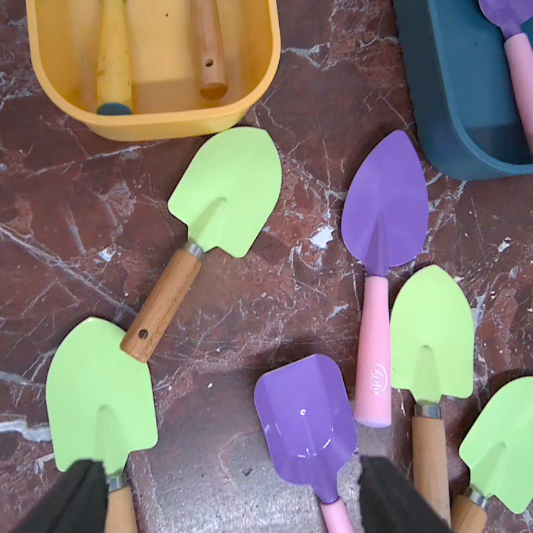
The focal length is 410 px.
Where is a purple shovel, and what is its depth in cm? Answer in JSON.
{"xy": [388, 205], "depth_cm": 33.5}
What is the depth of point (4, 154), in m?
0.319
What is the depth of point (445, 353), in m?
0.331
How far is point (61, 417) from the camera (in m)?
0.292
